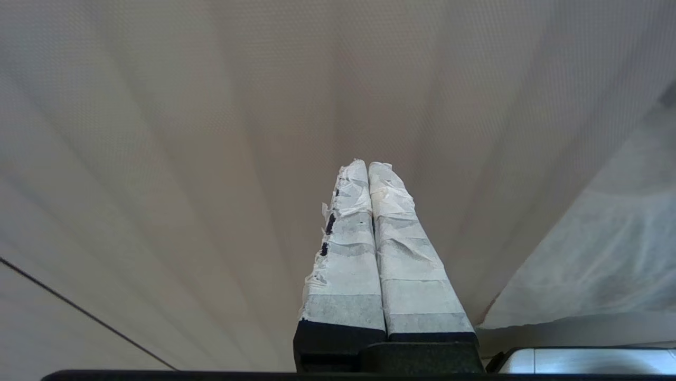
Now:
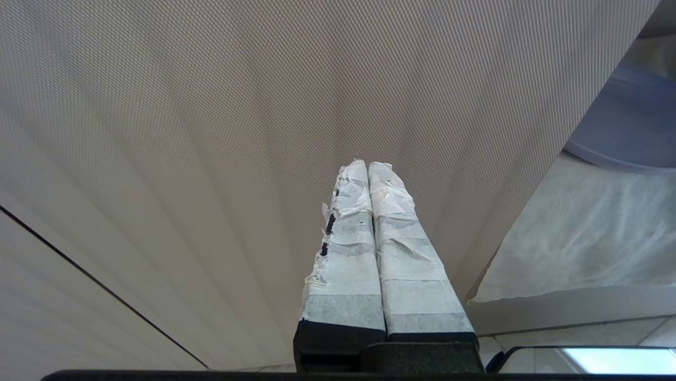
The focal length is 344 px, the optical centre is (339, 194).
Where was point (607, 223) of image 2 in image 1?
[626, 255]
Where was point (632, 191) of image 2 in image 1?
[654, 223]
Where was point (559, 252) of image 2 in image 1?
[574, 283]
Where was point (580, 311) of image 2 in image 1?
[590, 335]
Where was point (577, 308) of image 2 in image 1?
[588, 332]
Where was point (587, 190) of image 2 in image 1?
[605, 221]
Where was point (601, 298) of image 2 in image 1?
[613, 323]
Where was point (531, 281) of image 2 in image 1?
[542, 310]
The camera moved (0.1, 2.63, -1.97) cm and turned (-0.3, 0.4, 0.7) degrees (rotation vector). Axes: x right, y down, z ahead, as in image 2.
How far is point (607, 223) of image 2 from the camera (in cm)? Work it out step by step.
In image 1: (626, 255)
Lens distortion: small
Without the rotation = (626, 255) rotated by (0.3, -0.4, -0.7) degrees = (622, 249)
Shift in y = 249 - 223 = 26 px
Pixels from centre = 249 - 194 = 55 px
Depth = (focal length * move down - pixels from centre * move ahead) / shift = (344 * 2.63 - 55 * (-1.97)) / 26 = (904.72 - (-108.35)) / 26 = 1013.07 / 26 = 39.0 cm
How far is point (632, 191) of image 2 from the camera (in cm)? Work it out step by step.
In image 1: (654, 223)
Lens distortion: small
Without the rotation = (654, 223) rotated by (0.3, -0.4, -0.7) degrees = (650, 217)
Shift in y = 217 - 191 = 26 px
Pixels from centre = 217 - 194 = 23 px
Depth = (focal length * move down - pixels from centre * move ahead) / shift = (344 * 2.63 - 23 * (-1.97)) / 26 = (904.72 - (-45.31)) / 26 = 950.03 / 26 = 36.5 cm
